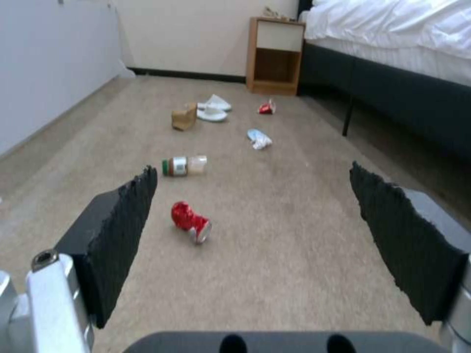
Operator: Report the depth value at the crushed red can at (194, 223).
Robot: 25.1 in
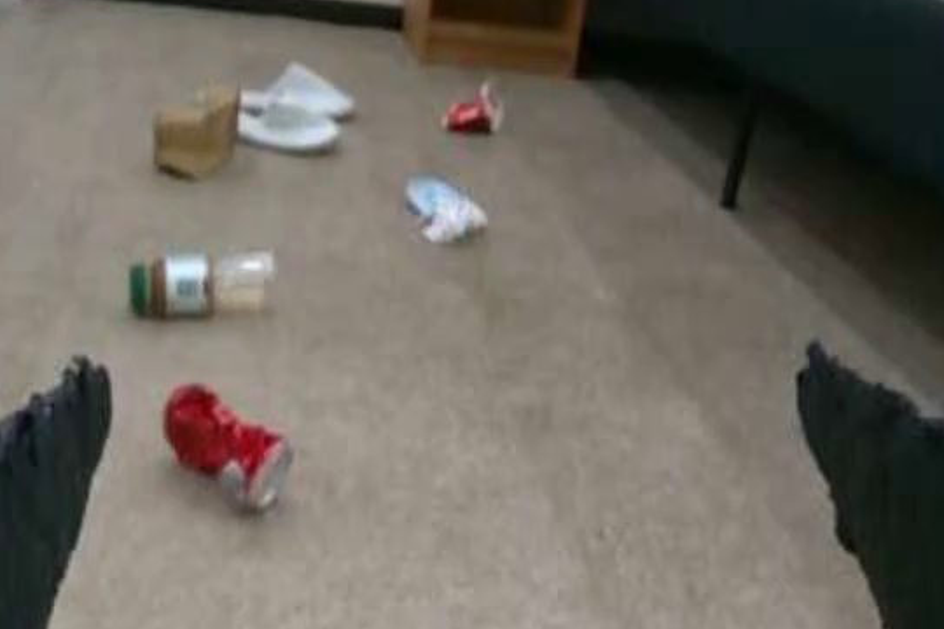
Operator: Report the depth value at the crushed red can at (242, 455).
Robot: 28.5 in
